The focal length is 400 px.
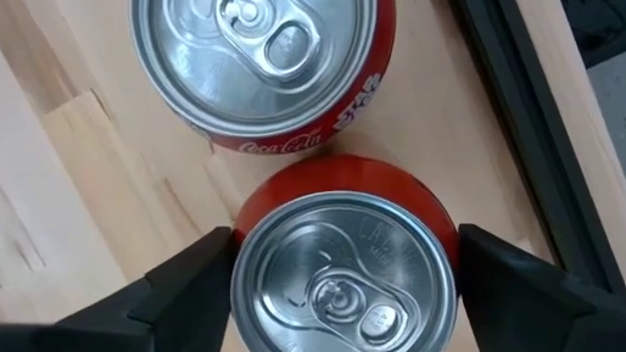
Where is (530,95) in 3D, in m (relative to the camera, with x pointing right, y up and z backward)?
(0.096, 0.035, -0.177)

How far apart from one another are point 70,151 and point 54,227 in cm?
4.6

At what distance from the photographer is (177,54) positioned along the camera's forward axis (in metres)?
0.08

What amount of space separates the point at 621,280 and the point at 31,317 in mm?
321

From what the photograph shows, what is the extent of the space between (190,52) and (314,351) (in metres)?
0.07

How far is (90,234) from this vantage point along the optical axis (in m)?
0.22

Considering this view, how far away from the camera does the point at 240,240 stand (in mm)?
93

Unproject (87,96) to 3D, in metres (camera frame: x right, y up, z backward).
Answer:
(-0.118, 0.041, -0.200)

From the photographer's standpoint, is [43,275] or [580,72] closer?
[580,72]

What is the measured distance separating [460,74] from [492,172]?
50 millimetres

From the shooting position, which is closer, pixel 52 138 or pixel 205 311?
pixel 205 311

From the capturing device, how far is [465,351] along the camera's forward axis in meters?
0.21

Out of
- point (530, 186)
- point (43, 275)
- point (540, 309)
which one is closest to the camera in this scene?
point (540, 309)

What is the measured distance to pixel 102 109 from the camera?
20.1cm

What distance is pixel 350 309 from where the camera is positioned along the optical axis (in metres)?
0.09

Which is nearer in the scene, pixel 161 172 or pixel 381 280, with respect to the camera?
pixel 381 280

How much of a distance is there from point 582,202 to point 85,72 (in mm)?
248

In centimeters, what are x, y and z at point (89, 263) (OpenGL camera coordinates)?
(-12.8, -5.0, -21.9)

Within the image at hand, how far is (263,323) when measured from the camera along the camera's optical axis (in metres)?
0.09

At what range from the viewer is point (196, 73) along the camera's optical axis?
0.254 ft

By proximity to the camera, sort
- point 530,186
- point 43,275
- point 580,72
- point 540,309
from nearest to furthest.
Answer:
point 540,309 < point 580,72 < point 530,186 < point 43,275

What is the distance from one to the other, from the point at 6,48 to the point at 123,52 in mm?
64

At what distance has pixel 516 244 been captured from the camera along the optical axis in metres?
0.20
